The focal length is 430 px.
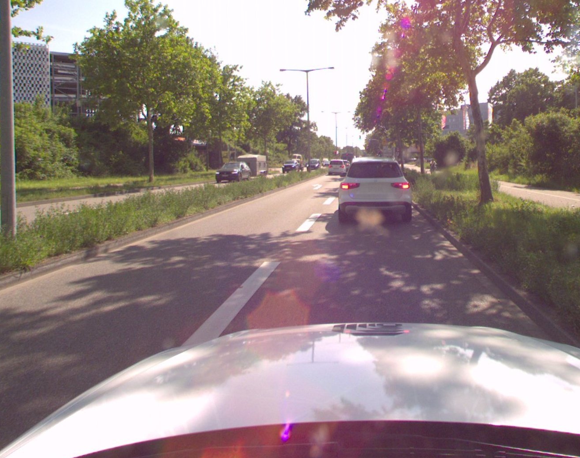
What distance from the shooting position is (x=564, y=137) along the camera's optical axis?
1959cm

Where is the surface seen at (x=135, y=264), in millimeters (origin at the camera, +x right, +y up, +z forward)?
(-2240, -472, 7076)

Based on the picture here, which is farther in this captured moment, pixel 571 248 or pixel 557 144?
pixel 557 144

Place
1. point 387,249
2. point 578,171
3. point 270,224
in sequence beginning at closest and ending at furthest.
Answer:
1. point 387,249
2. point 270,224
3. point 578,171

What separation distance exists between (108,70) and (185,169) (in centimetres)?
3468

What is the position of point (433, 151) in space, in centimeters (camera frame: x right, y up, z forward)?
(2008, 1041, 5659)

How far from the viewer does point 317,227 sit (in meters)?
9.94

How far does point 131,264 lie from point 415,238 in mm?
4919

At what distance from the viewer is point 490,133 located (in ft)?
202

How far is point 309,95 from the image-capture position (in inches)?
1563

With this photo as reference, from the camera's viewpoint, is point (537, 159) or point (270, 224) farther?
point (537, 159)

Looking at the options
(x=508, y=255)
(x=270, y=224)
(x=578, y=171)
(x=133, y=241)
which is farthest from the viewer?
(x=578, y=171)

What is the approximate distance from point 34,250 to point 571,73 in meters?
14.9

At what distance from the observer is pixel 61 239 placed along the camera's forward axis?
7968 mm

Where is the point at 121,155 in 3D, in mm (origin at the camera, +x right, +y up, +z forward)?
(-17474, 7965, 48711)

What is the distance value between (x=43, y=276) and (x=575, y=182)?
2190 cm

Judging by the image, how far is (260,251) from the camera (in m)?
7.66

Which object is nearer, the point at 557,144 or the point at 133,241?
the point at 133,241

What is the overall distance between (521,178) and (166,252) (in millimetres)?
24037

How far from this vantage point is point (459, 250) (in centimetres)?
688

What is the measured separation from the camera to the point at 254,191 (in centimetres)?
1827

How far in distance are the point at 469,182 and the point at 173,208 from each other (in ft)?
40.4

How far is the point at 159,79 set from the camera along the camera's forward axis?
94.8ft
